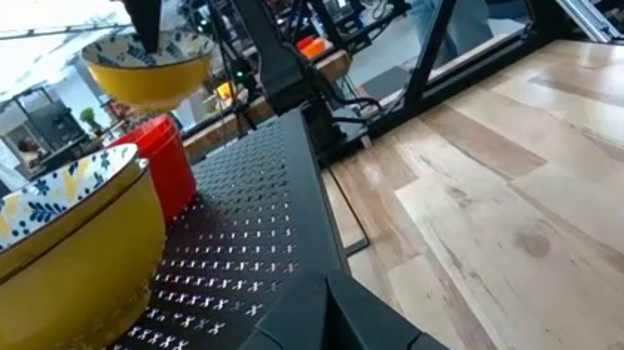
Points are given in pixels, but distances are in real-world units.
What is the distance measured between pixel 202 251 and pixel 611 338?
0.767 ft

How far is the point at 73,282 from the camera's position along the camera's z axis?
0.187 m

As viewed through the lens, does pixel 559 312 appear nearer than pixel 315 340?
No

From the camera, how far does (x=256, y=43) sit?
70.3cm

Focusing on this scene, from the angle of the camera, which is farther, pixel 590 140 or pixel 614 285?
pixel 590 140

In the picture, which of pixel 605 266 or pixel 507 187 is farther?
pixel 507 187

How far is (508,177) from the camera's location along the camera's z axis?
469 millimetres

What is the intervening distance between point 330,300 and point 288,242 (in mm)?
123

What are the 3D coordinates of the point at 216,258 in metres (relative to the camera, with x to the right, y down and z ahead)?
(-0.048, 0.042, 0.238)

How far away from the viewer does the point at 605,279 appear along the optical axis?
0.309m

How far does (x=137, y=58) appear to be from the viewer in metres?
0.484

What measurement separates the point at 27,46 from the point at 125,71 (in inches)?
202.70

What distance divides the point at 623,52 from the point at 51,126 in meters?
5.258

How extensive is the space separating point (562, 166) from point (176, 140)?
13.16 inches

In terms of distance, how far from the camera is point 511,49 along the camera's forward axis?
755 millimetres

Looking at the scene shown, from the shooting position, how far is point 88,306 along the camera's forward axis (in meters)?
0.195

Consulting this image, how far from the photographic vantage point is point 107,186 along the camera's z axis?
7.65 inches

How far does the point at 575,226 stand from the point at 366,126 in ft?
1.430

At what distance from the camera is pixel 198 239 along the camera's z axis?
27.6 cm

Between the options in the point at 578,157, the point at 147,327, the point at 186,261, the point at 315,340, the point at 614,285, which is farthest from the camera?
the point at 578,157

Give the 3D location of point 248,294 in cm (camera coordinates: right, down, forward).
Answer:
(-2.5, 4.8, 18.8)

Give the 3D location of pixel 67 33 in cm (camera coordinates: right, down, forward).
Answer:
(-247.8, -143.2, 484.1)

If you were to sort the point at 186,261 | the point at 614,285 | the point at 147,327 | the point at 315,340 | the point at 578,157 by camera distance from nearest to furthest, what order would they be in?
the point at 315,340
the point at 147,327
the point at 186,261
the point at 614,285
the point at 578,157
